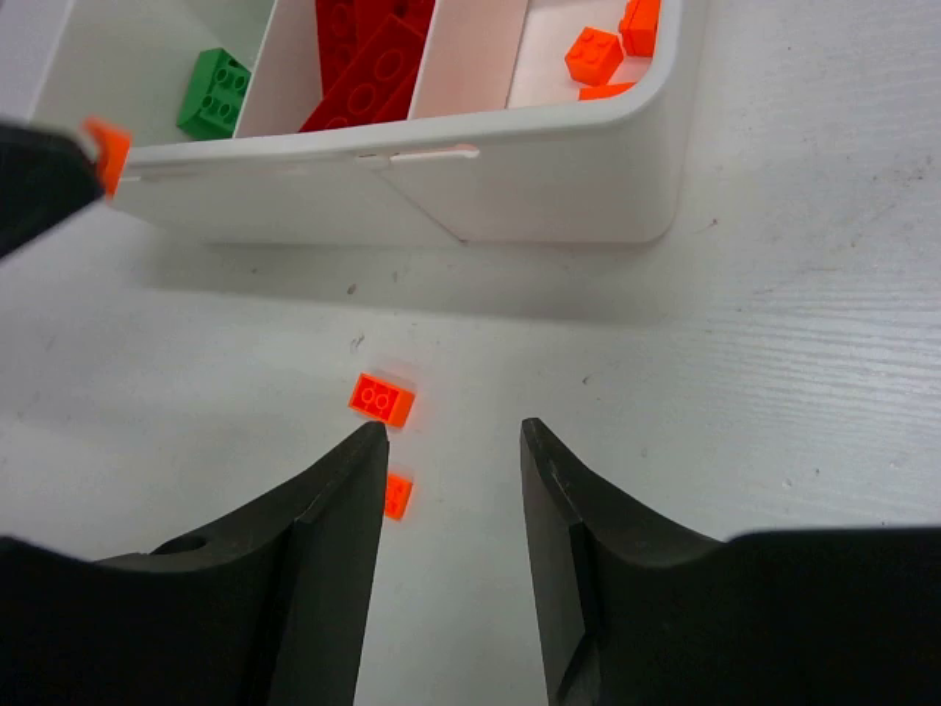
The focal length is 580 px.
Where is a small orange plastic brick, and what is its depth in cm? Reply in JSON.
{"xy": [593, 59], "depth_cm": 22.4}
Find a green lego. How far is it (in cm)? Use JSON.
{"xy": [216, 88], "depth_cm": 31.1}
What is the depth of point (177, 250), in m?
0.345
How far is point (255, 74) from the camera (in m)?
0.236
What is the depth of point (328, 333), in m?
0.276
